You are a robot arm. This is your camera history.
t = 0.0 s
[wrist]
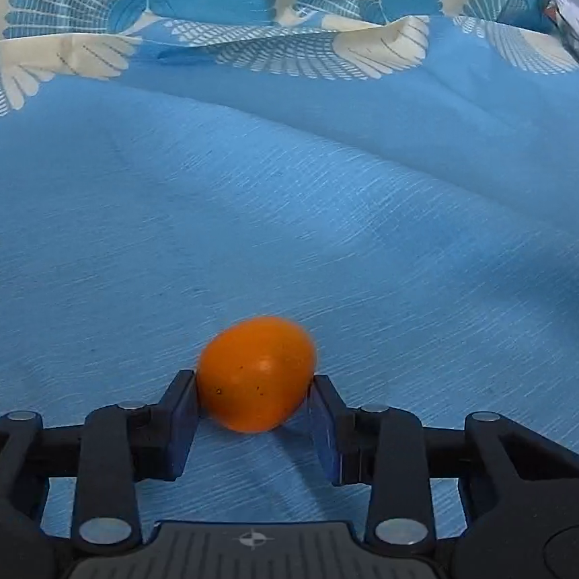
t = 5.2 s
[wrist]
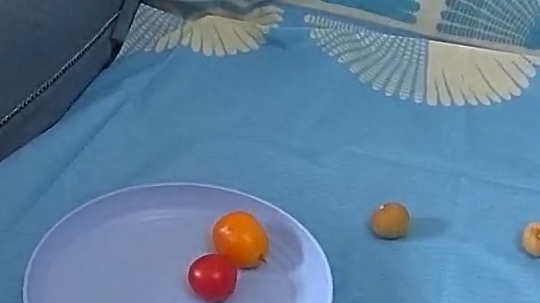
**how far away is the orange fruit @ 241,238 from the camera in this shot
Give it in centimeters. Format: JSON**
{"result_cm": 45.6}

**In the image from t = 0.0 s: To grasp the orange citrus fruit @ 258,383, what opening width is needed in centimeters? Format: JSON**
{"result_cm": 3.1}

